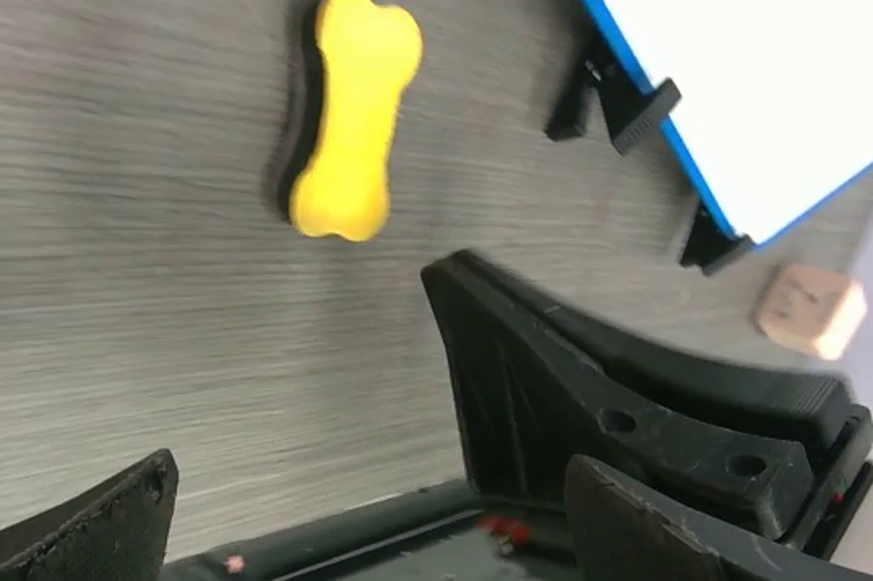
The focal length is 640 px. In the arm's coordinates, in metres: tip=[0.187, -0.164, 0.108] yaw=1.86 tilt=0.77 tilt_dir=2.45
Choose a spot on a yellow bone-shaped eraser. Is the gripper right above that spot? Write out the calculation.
Yellow bone-shaped eraser: at (370, 44)
Where the gripper would land: (201, 335)
Offset right in the picture ≈ 0.054 m
Offset up in the picture ≈ 0.088 m
Picture right, in the arm's axes = (cos(yaw), sin(yaw)) = (cos(1.86), sin(1.86)) = (-0.285, 0.958)
Picture up, in the arm's axes = (-sin(yaw), cos(yaw)) = (-0.958, -0.285)
Move = offset right * picture right + offset up * picture up = 0.054 * (-0.285, 0.958) + 0.088 * (-0.958, -0.285) = (-0.100, 0.027) m
Target = tip + move = (0.187, -0.164) + (-0.100, 0.027) = (0.087, -0.137) m
Length of the move = sqrt((-0.100)^2 + 0.027^2) = 0.104 m
Lined up (within 0.02 m)? 0.104 >= 0.02, so no
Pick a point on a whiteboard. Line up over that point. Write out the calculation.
Whiteboard: at (792, 80)
Where the gripper would land: (201, 335)
Offset right in the picture ≈ 0.272 m
Offset up in the picture ≈ 0.077 m
Picture right, in the arm's axes = (cos(yaw), sin(yaw)) = (cos(1.86), sin(1.86)) = (-0.285, 0.958)
Picture up, in the arm's axes = (-sin(yaw), cos(yaw)) = (-0.958, -0.285)
Move = offset right * picture right + offset up * picture up = 0.272 * (-0.285, 0.958) + 0.077 * (-0.958, -0.285) = (-0.151, 0.239) m
Target = tip + move = (0.187, -0.164) + (-0.151, 0.239) = (0.036, 0.075) m
Length of the move = sqrt((-0.151)^2 + 0.239^2) = 0.283 m
Lined up to begin with (within 0.02 m)? 0.283 >= 0.02, so no
